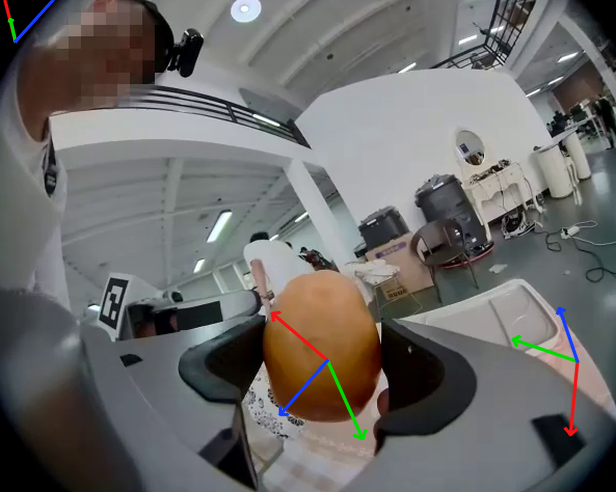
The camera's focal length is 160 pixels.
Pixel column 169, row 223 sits 1.82 meters from the camera.
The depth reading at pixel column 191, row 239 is 2.91 meters.
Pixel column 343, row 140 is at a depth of 2.33 meters.
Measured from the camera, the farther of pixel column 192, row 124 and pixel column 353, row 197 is pixel column 353, row 197.
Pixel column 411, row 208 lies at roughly 2.04 meters from the camera.
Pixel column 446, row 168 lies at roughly 1.61 meters from the camera.
